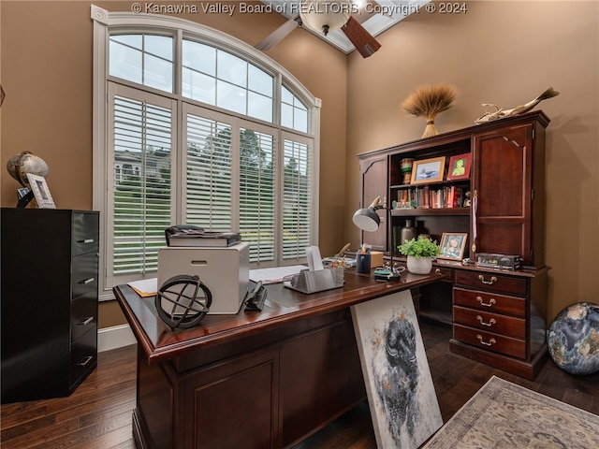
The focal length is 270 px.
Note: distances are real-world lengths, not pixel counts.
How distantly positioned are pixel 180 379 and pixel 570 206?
3.34m

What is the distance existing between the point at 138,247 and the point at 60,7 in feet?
7.10

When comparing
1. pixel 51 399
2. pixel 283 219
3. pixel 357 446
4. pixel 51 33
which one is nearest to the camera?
pixel 357 446

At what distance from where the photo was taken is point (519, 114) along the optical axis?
2389 millimetres

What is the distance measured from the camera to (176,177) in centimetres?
289

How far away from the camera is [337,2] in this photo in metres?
1.60

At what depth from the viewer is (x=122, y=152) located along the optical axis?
2.61 metres

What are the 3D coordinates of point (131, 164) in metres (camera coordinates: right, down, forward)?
(-1.62, -0.58, 2.65)

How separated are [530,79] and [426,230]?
5.99 ft

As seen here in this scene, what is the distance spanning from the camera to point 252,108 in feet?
11.6

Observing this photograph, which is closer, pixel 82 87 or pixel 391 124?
pixel 82 87

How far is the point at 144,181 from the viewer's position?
8.89 ft

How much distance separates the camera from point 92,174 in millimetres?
2480

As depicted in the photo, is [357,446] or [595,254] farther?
[595,254]

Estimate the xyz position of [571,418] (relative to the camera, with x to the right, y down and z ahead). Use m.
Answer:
(1.70, 1.21, 1.71)

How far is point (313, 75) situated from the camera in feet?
13.7

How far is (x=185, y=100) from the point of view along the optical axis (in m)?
2.93

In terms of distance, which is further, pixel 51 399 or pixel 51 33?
pixel 51 33

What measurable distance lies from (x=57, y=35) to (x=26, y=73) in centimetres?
44

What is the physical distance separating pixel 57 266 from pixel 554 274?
4128mm

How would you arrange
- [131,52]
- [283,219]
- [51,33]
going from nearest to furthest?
[51,33], [131,52], [283,219]

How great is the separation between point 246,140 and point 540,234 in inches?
128

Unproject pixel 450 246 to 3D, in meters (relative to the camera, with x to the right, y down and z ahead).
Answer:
(1.66, 0.24, 3.01)
